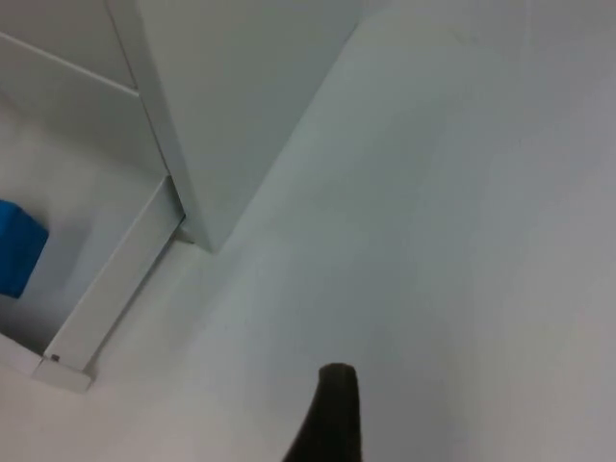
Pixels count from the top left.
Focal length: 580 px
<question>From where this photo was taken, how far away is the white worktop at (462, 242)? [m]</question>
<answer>0.432 m</answer>
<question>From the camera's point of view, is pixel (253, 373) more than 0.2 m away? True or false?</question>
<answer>True</answer>
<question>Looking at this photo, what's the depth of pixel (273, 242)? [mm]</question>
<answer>431 mm</answer>
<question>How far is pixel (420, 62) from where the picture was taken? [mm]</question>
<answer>510 mm</answer>
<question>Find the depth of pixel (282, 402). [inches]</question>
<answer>14.9 in</answer>
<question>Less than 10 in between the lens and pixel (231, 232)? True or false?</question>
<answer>False</answer>
